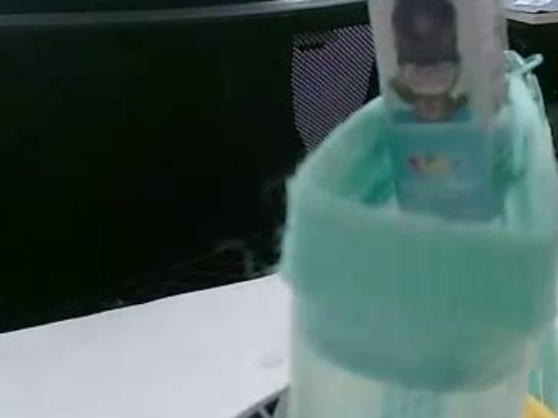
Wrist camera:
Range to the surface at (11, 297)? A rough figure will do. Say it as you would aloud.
seventy-six centimetres

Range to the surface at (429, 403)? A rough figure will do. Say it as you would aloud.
nine centimetres

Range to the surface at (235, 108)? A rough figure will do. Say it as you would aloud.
sixty-six centimetres

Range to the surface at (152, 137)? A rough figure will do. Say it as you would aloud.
sixty-five centimetres

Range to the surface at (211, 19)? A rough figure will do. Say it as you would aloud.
fifty-eight centimetres

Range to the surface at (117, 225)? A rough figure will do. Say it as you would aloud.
seventy-one centimetres

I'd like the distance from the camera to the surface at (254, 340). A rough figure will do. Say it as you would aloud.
forty-seven centimetres

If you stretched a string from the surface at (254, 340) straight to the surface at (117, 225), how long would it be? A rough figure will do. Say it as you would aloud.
twenty-eight centimetres

